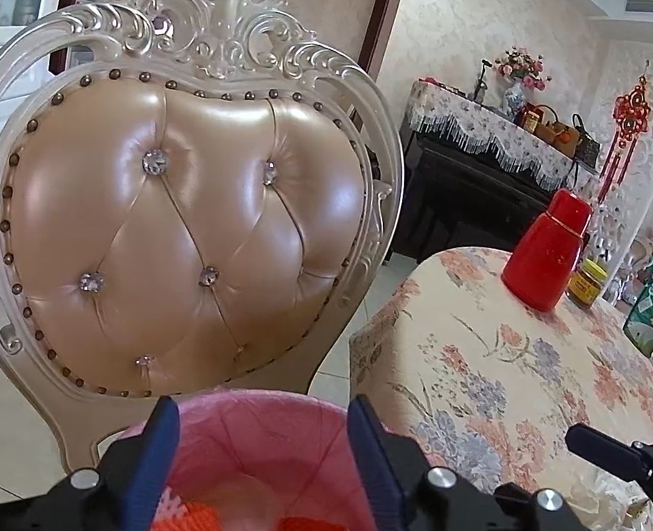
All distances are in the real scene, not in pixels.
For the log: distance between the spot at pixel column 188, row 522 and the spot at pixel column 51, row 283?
~252 mm
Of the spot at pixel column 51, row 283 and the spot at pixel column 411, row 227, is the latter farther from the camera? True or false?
true
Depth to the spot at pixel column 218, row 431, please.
~239 mm
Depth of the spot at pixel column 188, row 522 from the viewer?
~186 mm
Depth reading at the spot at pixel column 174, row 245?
~346 mm
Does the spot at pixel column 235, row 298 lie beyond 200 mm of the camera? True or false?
true
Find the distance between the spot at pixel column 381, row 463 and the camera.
~88 mm
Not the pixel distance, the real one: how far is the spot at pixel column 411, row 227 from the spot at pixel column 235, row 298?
~2226 mm
